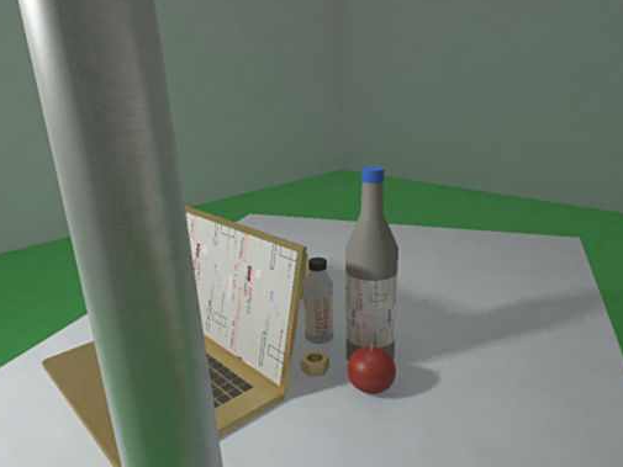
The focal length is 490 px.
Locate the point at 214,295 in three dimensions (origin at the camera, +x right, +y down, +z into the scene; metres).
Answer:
(-0.159, 0.103, 0.785)

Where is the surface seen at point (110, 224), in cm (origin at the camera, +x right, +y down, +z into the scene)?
(-9.2, -0.3, 21.9)

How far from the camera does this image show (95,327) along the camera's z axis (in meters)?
0.24

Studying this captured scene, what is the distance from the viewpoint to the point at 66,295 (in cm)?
250.3

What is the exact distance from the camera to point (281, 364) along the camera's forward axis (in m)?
0.67

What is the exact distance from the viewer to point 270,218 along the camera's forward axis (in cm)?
151.3

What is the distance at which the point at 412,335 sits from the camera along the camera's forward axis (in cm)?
83.0

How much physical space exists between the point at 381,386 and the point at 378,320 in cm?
9.6

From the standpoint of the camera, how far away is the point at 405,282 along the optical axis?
103.5 cm

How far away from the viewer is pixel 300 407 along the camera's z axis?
25.86 inches

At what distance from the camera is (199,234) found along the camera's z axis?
2.666 feet

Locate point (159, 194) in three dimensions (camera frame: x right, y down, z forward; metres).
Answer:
(-0.071, -0.018, 0.228)

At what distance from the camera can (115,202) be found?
0.22 metres

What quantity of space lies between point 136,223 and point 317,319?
60.2 cm
